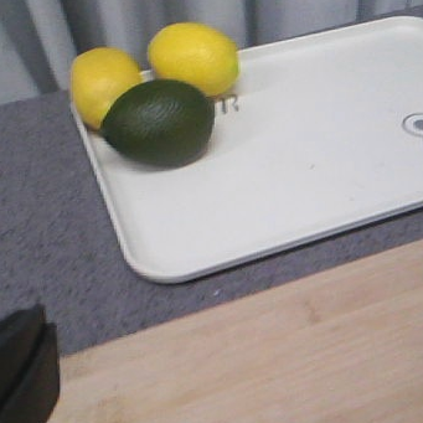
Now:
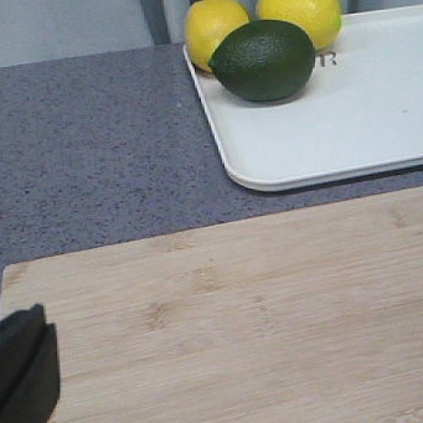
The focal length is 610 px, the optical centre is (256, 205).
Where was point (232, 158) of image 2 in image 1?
[133, 243]
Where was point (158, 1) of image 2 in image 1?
[40, 47]
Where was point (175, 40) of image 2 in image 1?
[62, 86]
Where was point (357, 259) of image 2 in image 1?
[273, 369]
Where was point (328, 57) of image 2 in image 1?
[229, 102]
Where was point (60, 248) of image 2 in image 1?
out of view
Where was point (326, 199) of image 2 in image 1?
[238, 284]
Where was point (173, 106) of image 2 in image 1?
[66, 174]
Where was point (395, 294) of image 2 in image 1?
[313, 411]
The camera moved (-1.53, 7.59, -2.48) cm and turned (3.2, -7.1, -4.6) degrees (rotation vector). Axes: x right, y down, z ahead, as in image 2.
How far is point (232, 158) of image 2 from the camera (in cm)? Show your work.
In image 1: (133, 243)
Lens distortion: small
Without the rotation = (133, 243) rotated by (-3.2, 7.1, 4.6) degrees = (206, 270)
Disparity in y = 270 - 158 = 112 px
Pixels from centre = 270 - 205 = 65 px
Depth = (focal length * move down - pixels from centre * move ahead) / disparity = (610 * 7.59 - 65 * (-2.48)) / 112 = (4629.9 - (-161.2)) / 112 = 4791.1 / 112 = 42.8 cm
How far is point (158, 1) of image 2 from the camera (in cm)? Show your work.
In image 1: (40, 47)
Lens distortion: small
Without the rotation = (40, 47) rotated by (-3.2, 7.1, 4.6) degrees = (135, 75)
Disparity in y = 75 - 1 = 74 px
Pixels from centre = 75 - 205 = -130 px
Depth = (focal length * move down - pixels from centre * move ahead) / disparity = (610 * 7.59 - (-130) * (-2.48)) / 74 = (4629.9 - 322.4) / 74 = 4307.5 / 74 = 58.2 cm
